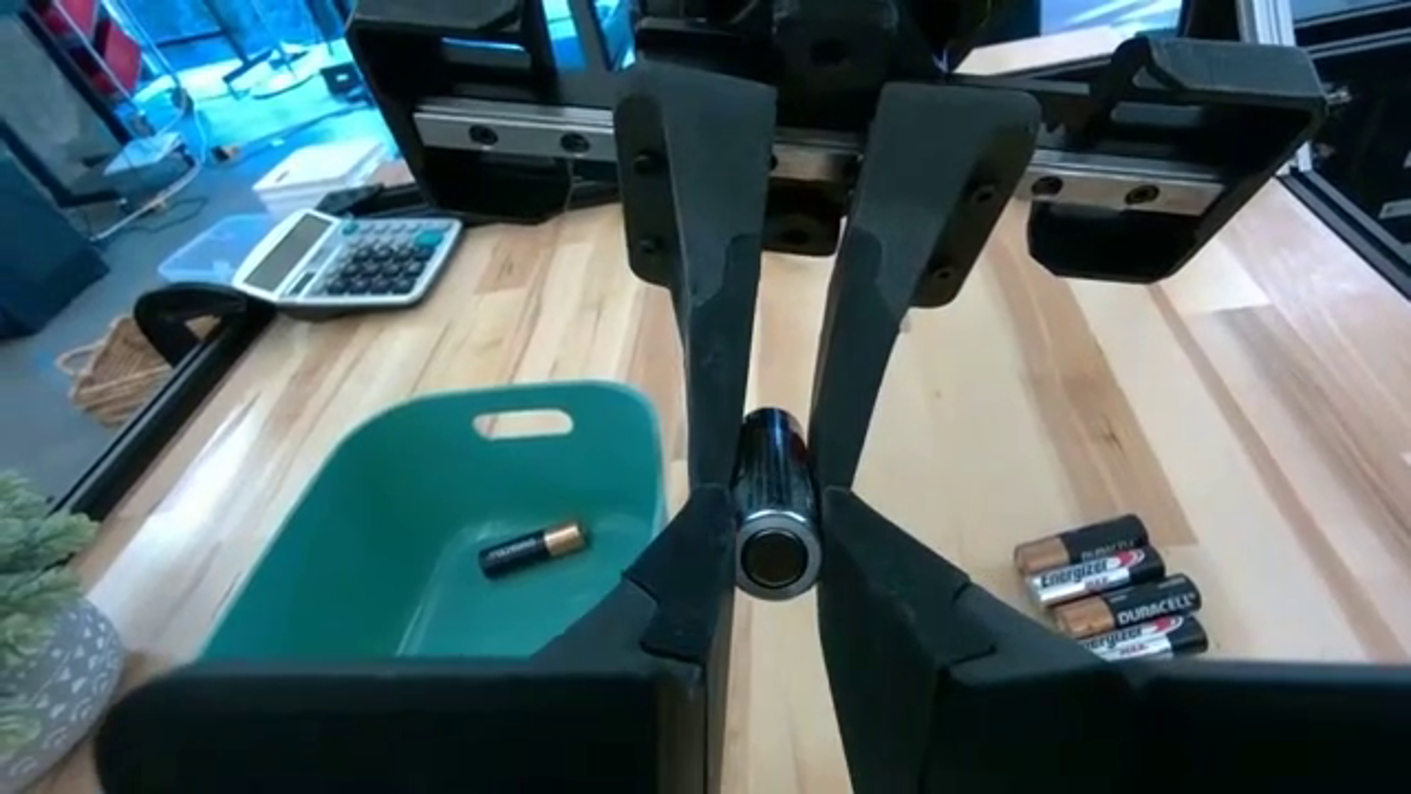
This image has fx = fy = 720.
If a scanner swept across the photo starting from its right edge, which would it reach first, the black-and-copper battery at [556, 541] or the silver-and-black battery at [777, 497]?
Answer: the silver-and-black battery
On a slide of this picture viewed from its printed side, which way from the silver-and-black battery at [777, 497] is the black-and-copper battery at [556, 541], right or left?
Answer: left
To focus on the black-and-copper battery at [556, 541] instead of the silver-and-black battery at [777, 497], should a photographer set the lens nearer or farther?
Answer: farther
Moving the silver-and-black battery at [777, 497] and the black-and-copper battery at [556, 541] only sideways so that one eclipses the other as seen from the camera, which gets eclipsed, the silver-and-black battery at [777, 497] or the black-and-copper battery at [556, 541]?
Answer: the black-and-copper battery
